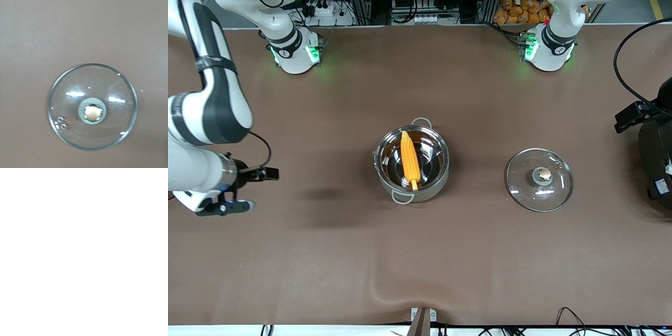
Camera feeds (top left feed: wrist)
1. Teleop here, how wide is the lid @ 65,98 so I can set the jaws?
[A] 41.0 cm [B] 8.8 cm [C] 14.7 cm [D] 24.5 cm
D
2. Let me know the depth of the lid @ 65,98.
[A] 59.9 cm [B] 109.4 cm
A
